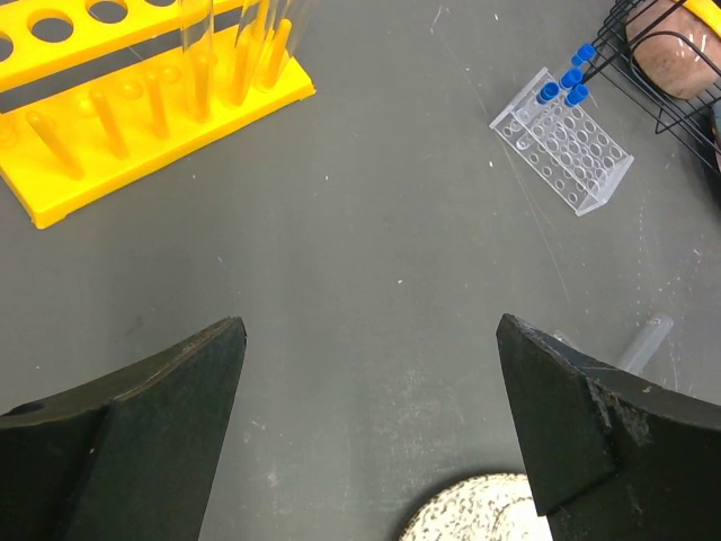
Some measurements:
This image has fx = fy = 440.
With a tolerance of 50 mm, is the gripper pointed at the test tube near [196, 21]? Write 1 for yes and 0 for no. 0
How far ahead of the fingertips, along the approach axis, is the test tube near [196, 21] (millimeters)? 210 mm
Quick one: depth of the round speckled disc (millimeters)? 340 mm
side-to-side offset of the round speckled disc from fingertips
In millimeters, please. right 93 mm
